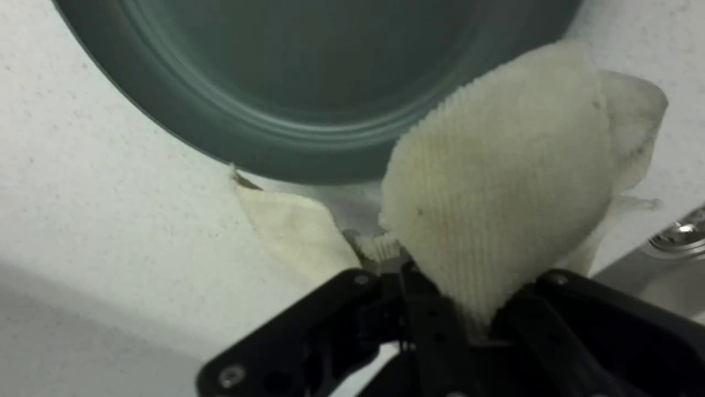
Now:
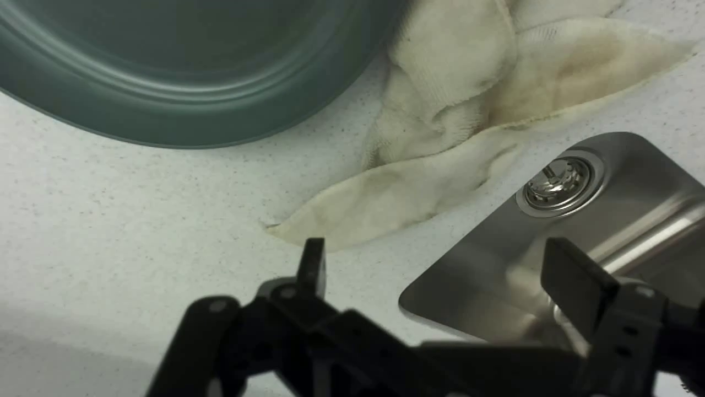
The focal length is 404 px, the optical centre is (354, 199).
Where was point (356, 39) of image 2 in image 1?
hidden
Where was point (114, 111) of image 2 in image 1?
[253, 148]
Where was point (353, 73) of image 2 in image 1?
hidden
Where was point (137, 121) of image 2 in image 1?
[273, 157]
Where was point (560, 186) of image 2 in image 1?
[690, 226]
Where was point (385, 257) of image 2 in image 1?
hidden
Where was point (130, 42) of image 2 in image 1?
[273, 86]
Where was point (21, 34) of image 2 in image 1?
[185, 82]
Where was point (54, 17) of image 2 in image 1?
[213, 66]
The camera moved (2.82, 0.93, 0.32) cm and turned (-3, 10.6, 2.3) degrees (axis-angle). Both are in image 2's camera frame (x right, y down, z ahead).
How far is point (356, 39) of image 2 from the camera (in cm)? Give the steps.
Match in image 1: hidden, so can't triangulate
Depth ≈ 21.3 cm
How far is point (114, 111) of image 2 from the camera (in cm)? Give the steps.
Match in image 1: (253, 148)
Lens distortion: small
Corrected for the turn = (253, 148) rotated by (3, -10.6, -2.3) degrees = (165, 128)
Parallax in x = 165 - 114 = 51 px
Pixels from centre = 165 - 354 = -189 px
Depth = (focal length · move right - pixels from centre · move ahead) / parallax = (404 · 2.82 - (-189) · 0.32) / 51 = (1139.28 - (-60.48)) / 51 = 1199.76 / 51 = 23.5 cm
